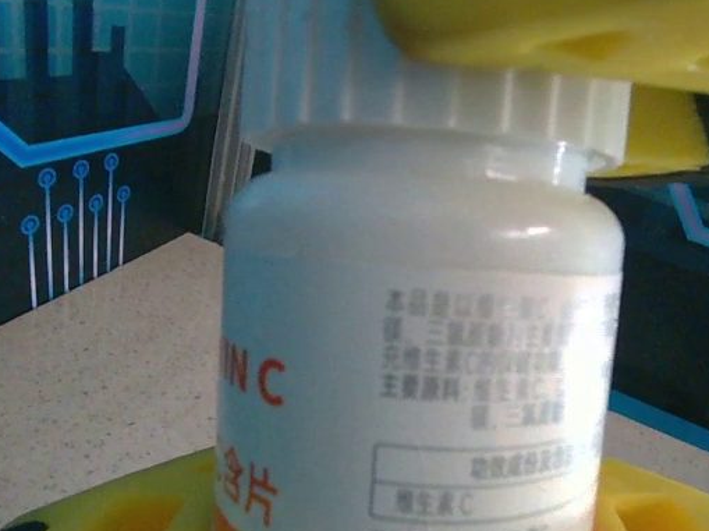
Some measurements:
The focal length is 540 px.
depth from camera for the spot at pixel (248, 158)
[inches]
27.7 in
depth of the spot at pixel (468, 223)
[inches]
1.9 in
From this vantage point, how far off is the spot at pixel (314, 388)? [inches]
2.0 in
